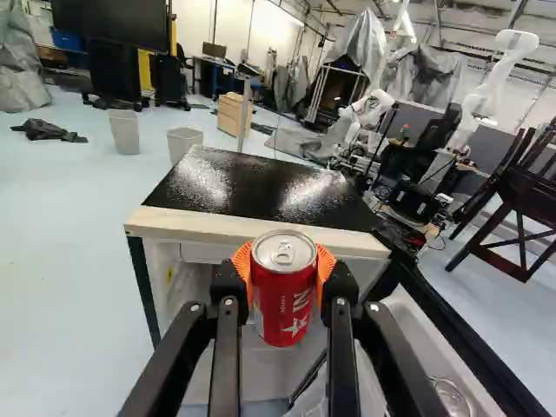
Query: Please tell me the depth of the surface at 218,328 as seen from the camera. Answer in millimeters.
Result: approximately 110 millimeters
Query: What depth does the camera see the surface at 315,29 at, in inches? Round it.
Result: approximately 266 inches
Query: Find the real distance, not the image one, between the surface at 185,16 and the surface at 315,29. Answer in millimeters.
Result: approximately 4059 millimeters
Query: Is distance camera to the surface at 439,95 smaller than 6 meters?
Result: yes
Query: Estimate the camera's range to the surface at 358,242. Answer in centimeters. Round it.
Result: approximately 38 centimeters
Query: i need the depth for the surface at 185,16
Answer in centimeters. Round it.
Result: approximately 504 centimeters
